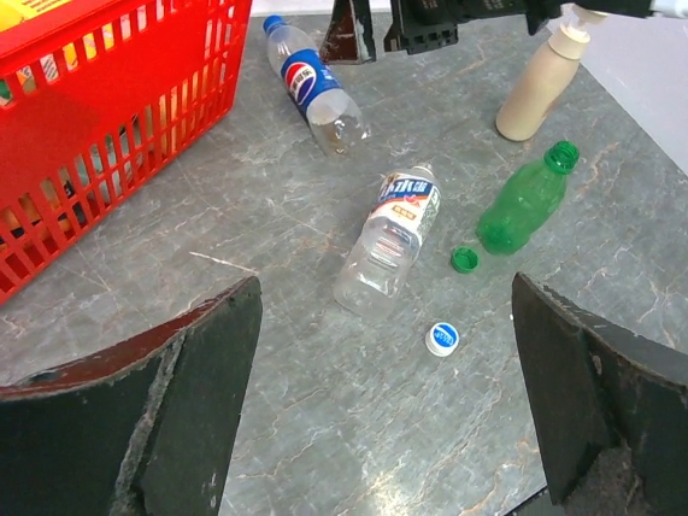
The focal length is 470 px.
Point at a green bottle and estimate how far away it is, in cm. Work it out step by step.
Position in the image: (531, 195)
Endpoints: (508, 179), (550, 215)
Apparent span = √((550 − 508)² + (215 − 179)²) = 55 px
Actual span ≈ 5.8 cm
Depth = focal length × actual span ÷ apparent span = 470 × 5.8 ÷ 55 = 49.6 cm
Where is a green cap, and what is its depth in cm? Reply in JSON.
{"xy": [464, 262], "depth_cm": 53.8}
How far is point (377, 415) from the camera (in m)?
0.420
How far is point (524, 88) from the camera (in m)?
0.633
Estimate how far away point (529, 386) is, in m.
0.133
